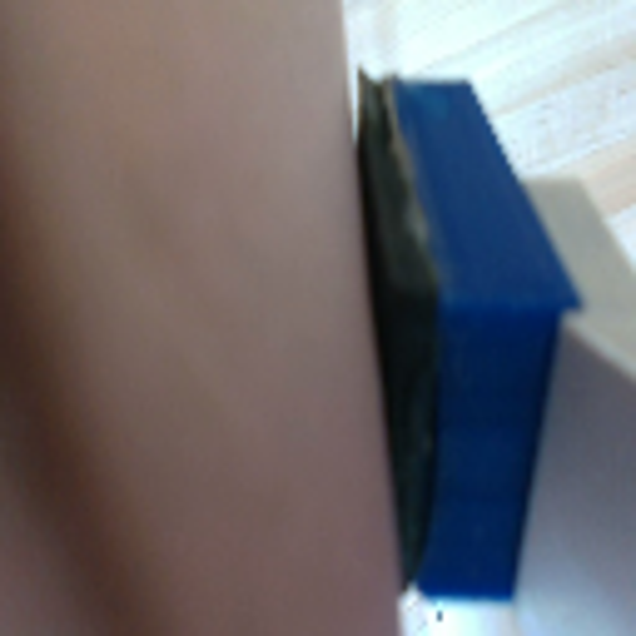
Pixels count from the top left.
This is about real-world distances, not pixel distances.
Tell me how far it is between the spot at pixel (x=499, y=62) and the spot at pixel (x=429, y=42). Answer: They're about 4.3 cm apart.
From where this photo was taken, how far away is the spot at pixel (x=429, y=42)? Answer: 35.9 cm or so.
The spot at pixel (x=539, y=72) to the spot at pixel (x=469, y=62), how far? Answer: Best guess: 4.2 cm.
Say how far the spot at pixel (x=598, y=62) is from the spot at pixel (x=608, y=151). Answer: Roughly 4.3 cm in a straight line.
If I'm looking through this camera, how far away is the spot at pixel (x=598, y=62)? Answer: Roughly 36.7 cm from the viewpoint.
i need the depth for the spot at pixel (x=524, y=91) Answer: 37.1 cm or so.
